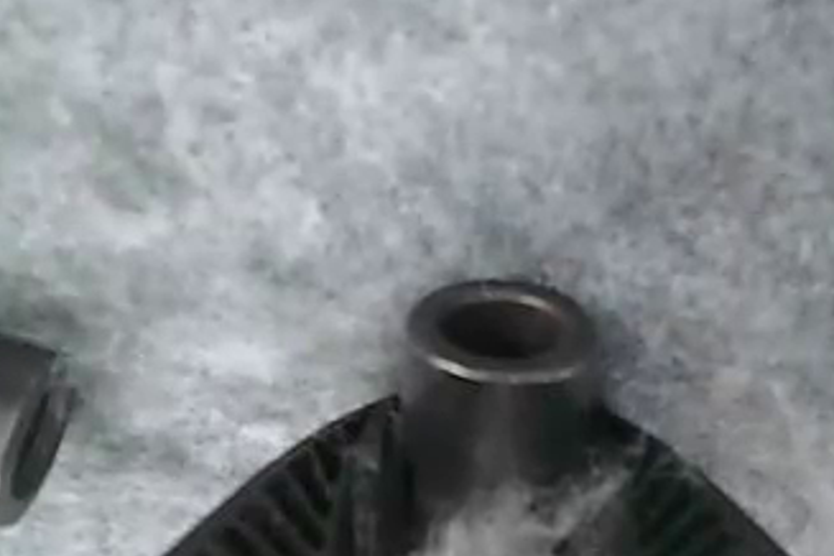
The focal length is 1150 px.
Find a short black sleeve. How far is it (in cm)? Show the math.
Pixel: (485, 547)
Edge pixels: (411, 465), (632, 475)
Size in the image = √((632 - 411)² + (475 - 465)²) = 221 px
Real size ≈ 2.1 cm
Depth = focal length × real size / size in the image = 1150 × 2.1 / 221 = 10.9 cm
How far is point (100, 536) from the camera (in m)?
0.130
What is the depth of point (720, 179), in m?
0.108
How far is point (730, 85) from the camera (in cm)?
10.3
